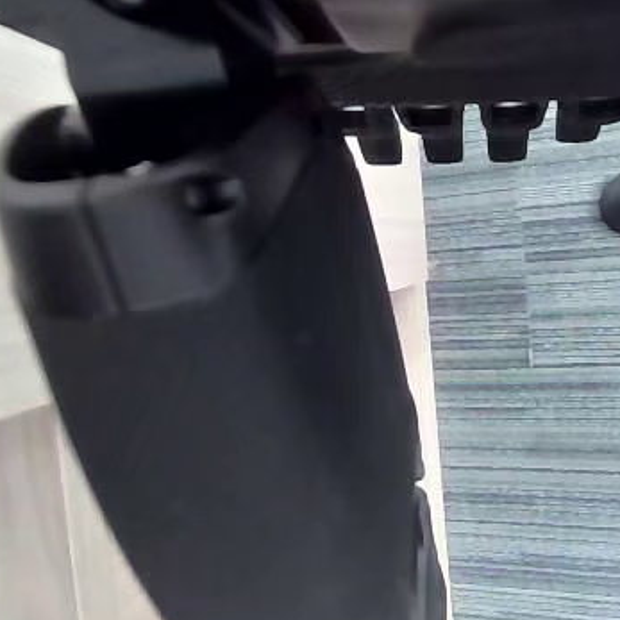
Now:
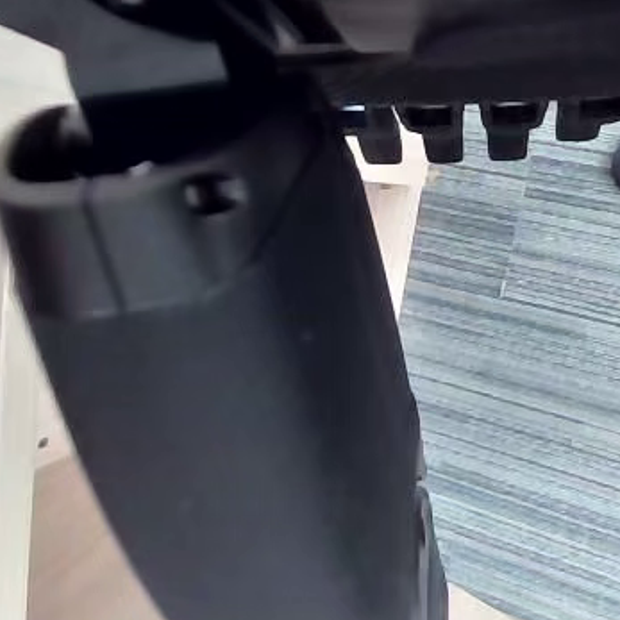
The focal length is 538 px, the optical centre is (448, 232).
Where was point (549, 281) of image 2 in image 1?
[574, 338]
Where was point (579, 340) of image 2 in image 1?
out of view
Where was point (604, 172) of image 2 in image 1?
[595, 220]
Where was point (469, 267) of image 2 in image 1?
[491, 344]
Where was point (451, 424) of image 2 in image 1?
[518, 510]
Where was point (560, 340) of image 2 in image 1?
[603, 394]
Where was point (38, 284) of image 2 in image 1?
on the gripper
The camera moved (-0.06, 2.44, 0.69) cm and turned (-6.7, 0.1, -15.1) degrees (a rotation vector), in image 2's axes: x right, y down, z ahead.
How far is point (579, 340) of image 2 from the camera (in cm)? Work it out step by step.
Match in image 1: out of view, so can't triangulate
Depth ≈ 59.5 cm
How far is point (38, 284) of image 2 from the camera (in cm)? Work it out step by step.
Match in image 1: it moves with the camera, so can't triangulate
Depth ≈ 4.8 cm
